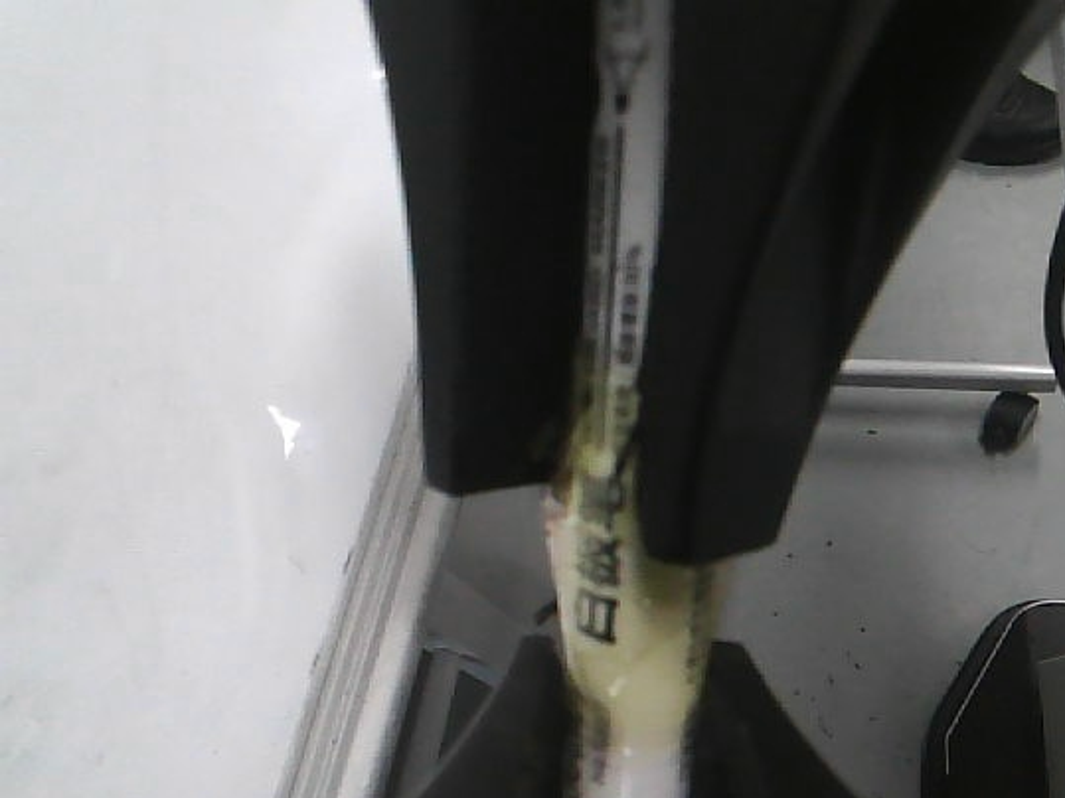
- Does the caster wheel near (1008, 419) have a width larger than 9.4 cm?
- No.
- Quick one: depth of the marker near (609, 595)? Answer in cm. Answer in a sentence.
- Relative to the camera, the marker near (609, 595) sits at a depth of 9.0 cm.
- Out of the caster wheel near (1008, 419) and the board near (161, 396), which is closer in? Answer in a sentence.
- Between the caster wheel near (1008, 419) and the board near (161, 396), the one closer to the camera is the board.
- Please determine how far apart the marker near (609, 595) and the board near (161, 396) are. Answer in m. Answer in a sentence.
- distance from the marker near (609, 595) to the board near (161, 396) is roughly 0.142 m
